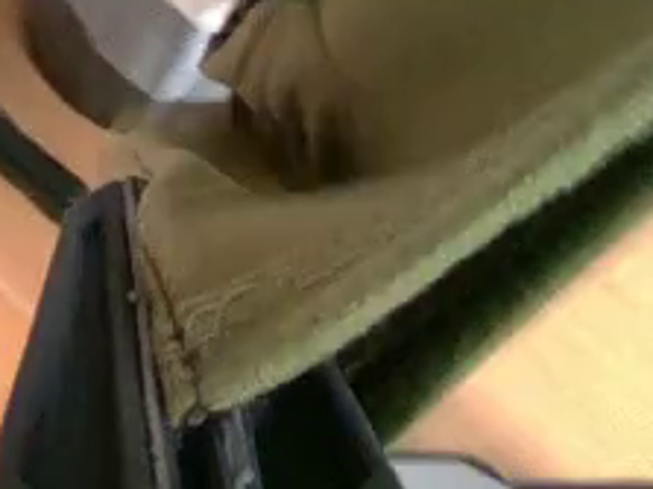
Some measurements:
<question>Give me the range from the camera to pixel column 622, row 469.</question>
<answer>102.7 cm</answer>
<question>Tell me which of pixel column 592, row 434 and pixel column 68, row 10 is more distant from the lens.</question>
<answer>pixel column 592, row 434</answer>
<question>From this vantage point, how far off is pixel column 27, row 259?</question>
<answer>86.5 cm</answer>
<question>Which of the two, pixel column 510, row 364 or pixel column 24, row 197, is further from the camera?</question>
<answer>pixel column 510, row 364</answer>
